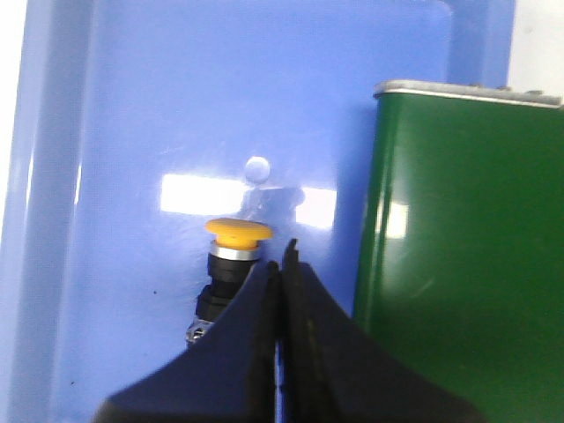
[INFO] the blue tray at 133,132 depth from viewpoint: 262mm
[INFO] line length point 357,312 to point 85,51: 213mm
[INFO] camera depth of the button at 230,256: 229mm
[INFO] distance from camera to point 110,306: 262mm
